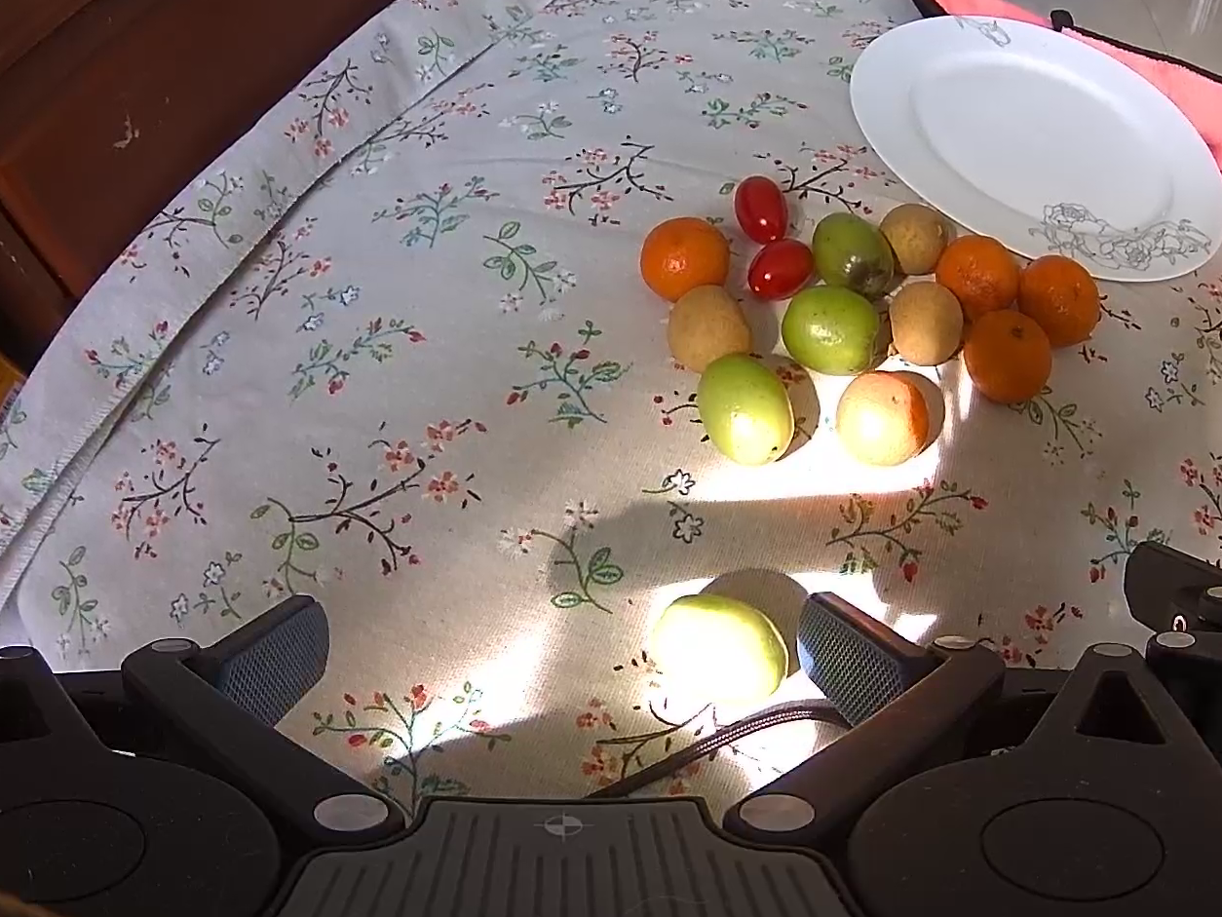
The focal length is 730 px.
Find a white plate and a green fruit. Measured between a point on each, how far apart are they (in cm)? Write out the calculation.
White plate: at (1016, 128), depth ≈ 28.7 cm
Green fruit: at (746, 409), depth ≈ 20.6 cm
Difference across the image ≈ 22.1 cm
Depth difference = 28.7 − 20.6 = 8.1 cm
Straight-line distance = √(difference across the image² + depth difference²) = √(22.1² + 8.1²) = 23.5 cm
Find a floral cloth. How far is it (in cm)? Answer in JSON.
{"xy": [378, 374], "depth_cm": 25.8}
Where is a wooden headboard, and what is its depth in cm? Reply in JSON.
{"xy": [69, 97], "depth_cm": 22.9}
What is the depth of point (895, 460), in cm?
20.0
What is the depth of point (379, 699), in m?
0.20
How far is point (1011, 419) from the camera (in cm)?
21.3
